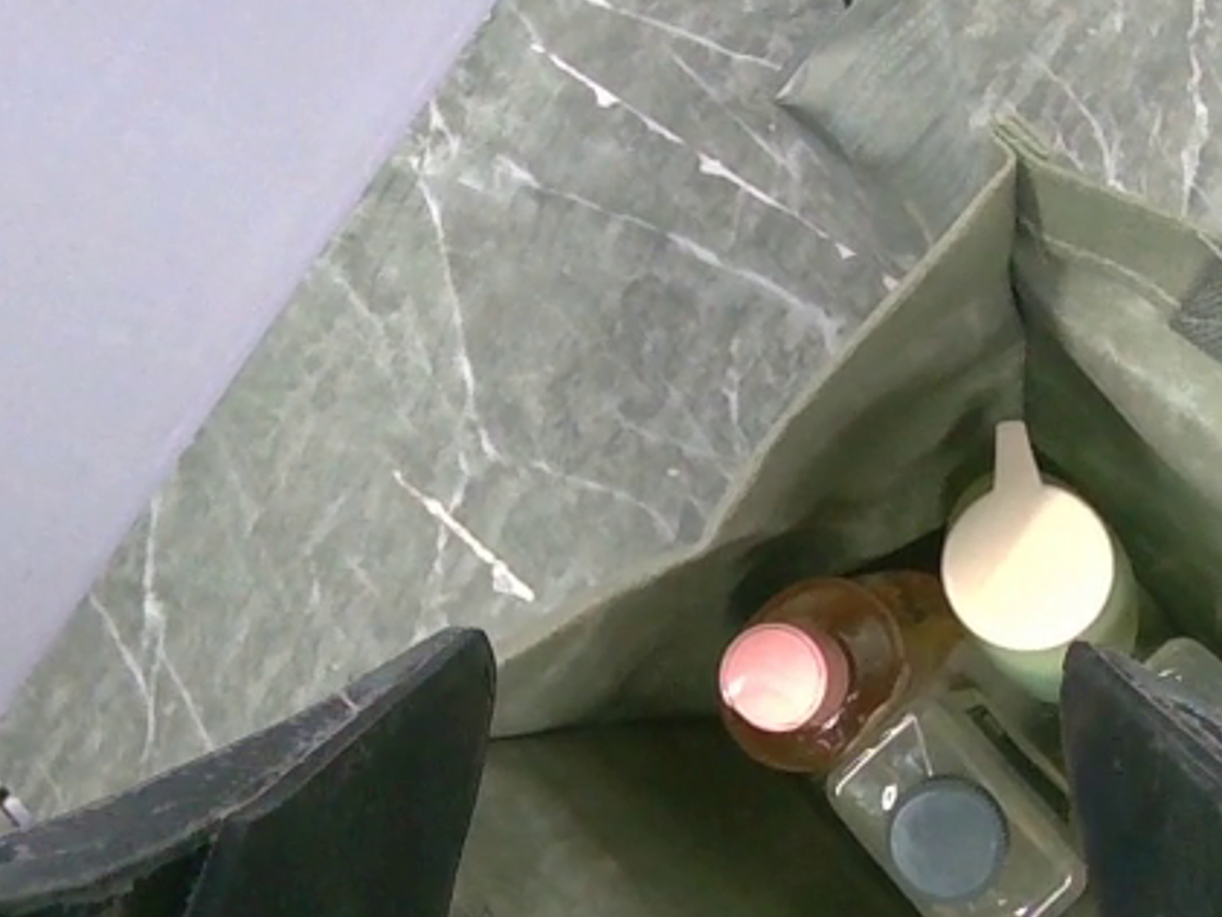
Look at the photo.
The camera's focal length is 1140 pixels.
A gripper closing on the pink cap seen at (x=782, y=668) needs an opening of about 4 cm.
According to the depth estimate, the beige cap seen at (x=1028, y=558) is 32 cm from the camera.
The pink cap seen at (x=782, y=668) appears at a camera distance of 31 cm.
